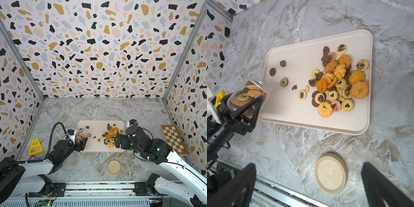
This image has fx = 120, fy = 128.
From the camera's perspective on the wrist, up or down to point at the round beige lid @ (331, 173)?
down
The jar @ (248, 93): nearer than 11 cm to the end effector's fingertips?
no
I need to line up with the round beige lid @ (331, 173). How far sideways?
5.3 cm to the right
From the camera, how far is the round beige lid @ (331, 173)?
28.4 cm
